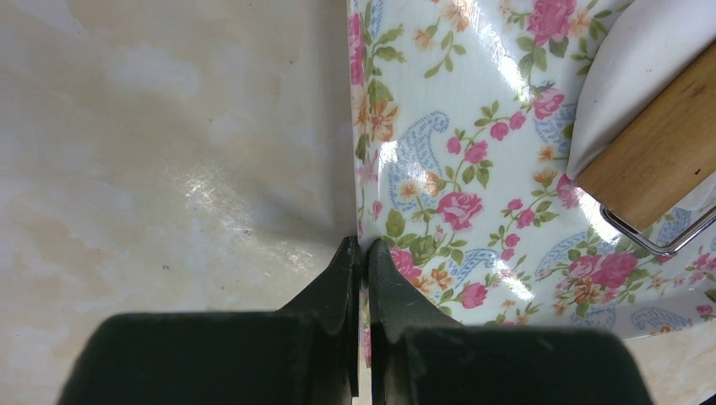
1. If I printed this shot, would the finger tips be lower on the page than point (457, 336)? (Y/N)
N
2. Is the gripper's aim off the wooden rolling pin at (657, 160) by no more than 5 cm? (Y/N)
N
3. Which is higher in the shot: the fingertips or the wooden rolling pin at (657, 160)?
the wooden rolling pin at (657, 160)
